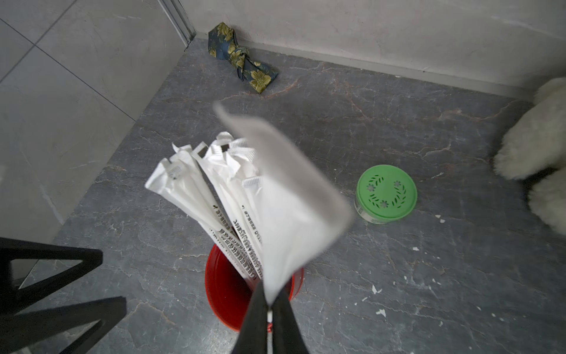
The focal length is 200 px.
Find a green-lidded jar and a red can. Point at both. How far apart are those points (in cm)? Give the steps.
Green-lidded jar: at (386, 192), depth ≈ 24.9 cm
Red can: at (223, 288), depth ≈ 22.6 cm
Difference in the image plane ≈ 22.3 cm
Depth difference = 24.9 - 22.6 = 2.3 cm
Distance = √(difference in the image plane² + depth difference²) = √(22.3² + 2.3²) = 22.4 cm
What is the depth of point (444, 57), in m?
0.323
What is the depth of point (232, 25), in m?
0.483
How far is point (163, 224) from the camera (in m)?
0.371
